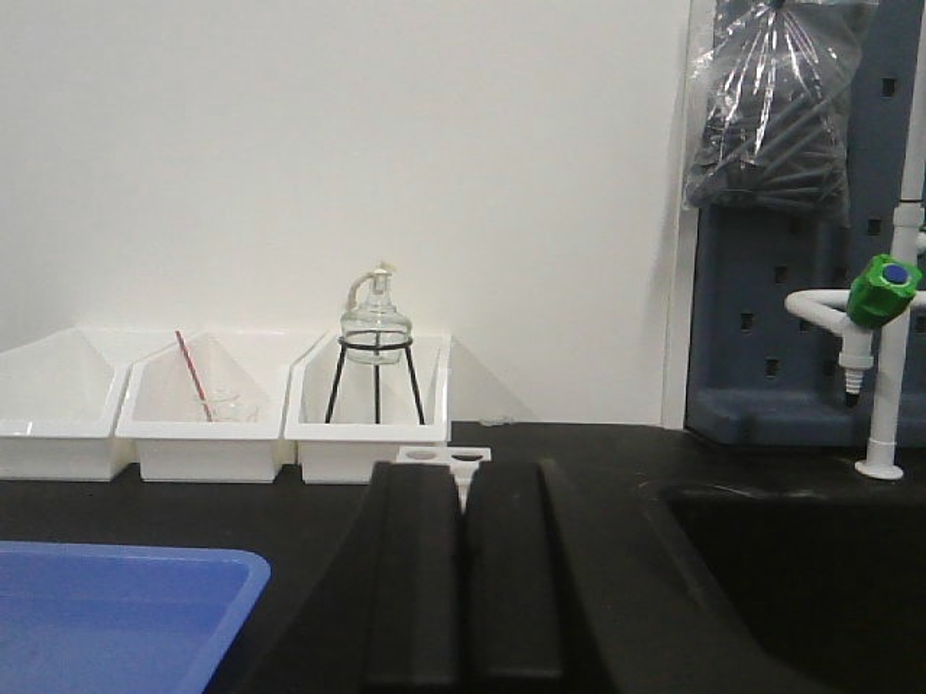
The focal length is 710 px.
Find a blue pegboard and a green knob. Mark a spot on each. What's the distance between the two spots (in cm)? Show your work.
Blue pegboard: pixel (767, 386), depth ≈ 88.5 cm
Green knob: pixel (883, 292), depth ≈ 53.7 cm
Difference across the image ≈ 11.8 cm
Depth difference = 88.5 - 53.7 = 34.8 cm
Straight-line distance = √(difference across the image² + depth difference²) = √(11.8² + 34.8²) = 36.7 cm
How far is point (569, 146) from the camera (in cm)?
86.3
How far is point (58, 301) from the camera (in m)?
0.90
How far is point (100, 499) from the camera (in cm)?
67.4
